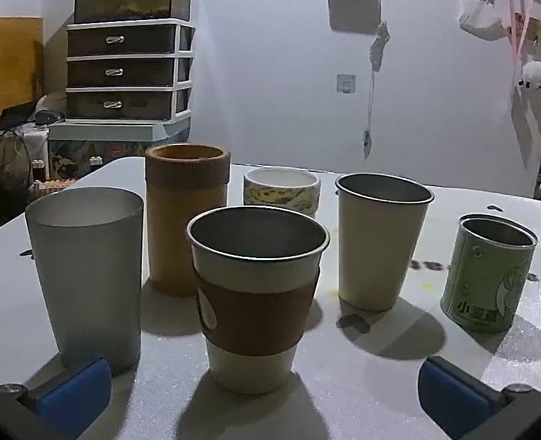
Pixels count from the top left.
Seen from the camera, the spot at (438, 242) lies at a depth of 55 cm.
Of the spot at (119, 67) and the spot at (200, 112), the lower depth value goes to the spot at (119, 67).
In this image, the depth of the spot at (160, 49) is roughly 115 cm.
